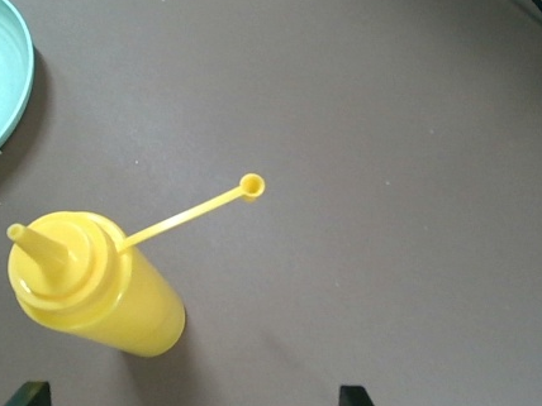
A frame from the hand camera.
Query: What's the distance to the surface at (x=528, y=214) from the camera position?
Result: ~0.345 m
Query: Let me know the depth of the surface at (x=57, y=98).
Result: ~0.373 m
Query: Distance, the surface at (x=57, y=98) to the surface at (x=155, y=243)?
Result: ~0.147 m
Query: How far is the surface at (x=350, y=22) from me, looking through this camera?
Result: ~0.403 m
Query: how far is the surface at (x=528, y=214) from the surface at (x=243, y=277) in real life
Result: ~0.198 m
